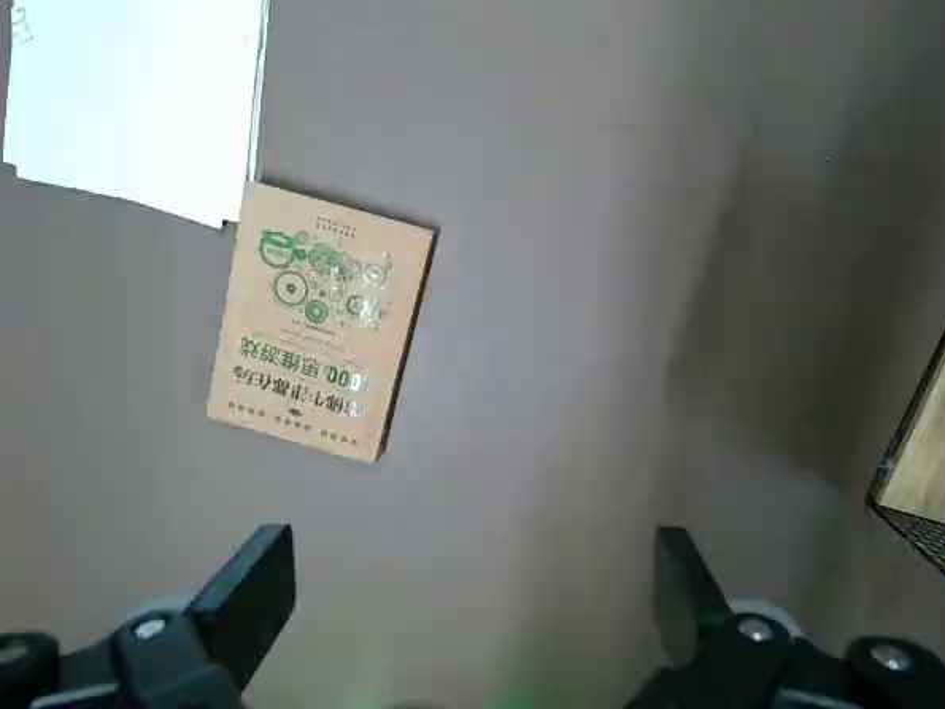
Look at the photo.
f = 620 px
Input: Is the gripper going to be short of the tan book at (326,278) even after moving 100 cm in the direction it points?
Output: No
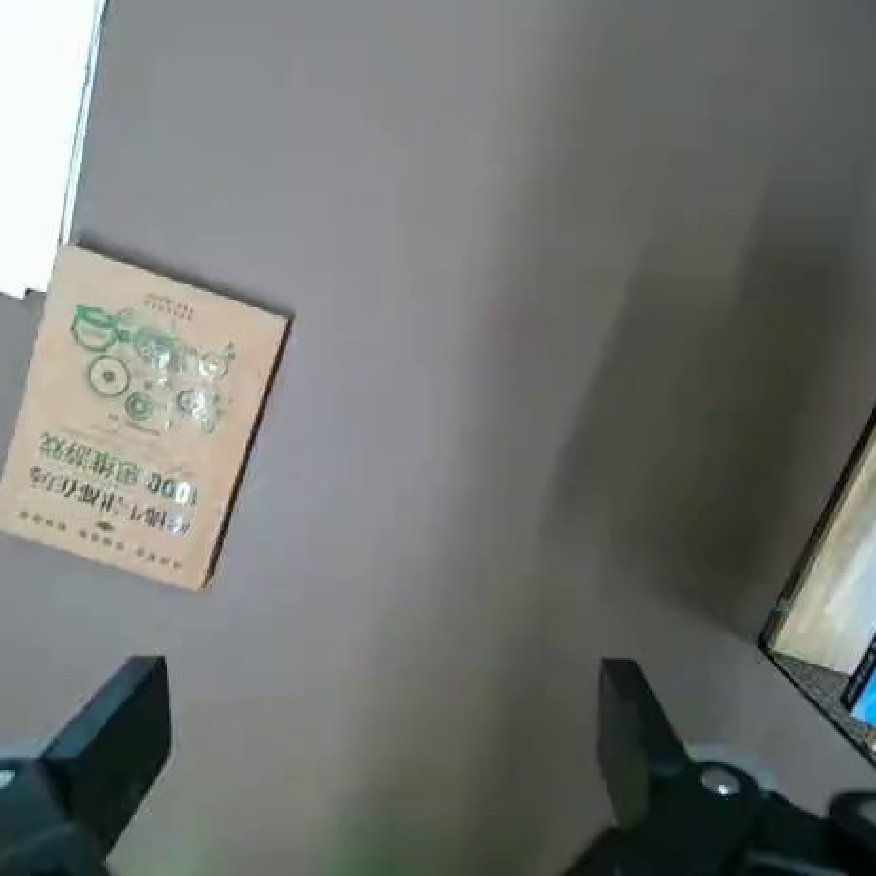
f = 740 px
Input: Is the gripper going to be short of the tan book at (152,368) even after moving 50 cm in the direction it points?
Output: No
